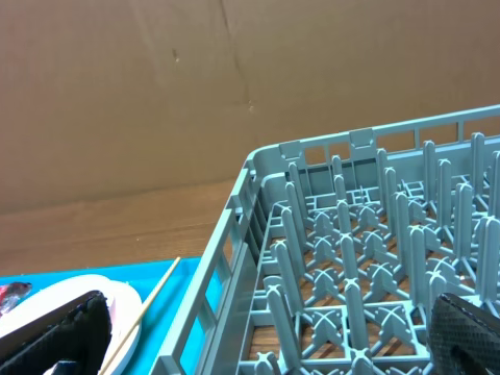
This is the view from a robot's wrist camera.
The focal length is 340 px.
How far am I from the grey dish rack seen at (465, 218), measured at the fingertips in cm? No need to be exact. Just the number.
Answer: 27
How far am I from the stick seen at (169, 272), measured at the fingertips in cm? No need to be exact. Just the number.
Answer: 32
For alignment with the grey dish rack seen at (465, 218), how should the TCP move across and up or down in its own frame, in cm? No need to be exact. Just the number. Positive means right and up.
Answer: 18, -8
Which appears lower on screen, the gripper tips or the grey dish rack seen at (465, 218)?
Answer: the gripper tips
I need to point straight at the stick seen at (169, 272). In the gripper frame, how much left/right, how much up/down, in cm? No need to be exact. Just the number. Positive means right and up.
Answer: -12, -18
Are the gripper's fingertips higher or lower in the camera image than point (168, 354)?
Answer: higher
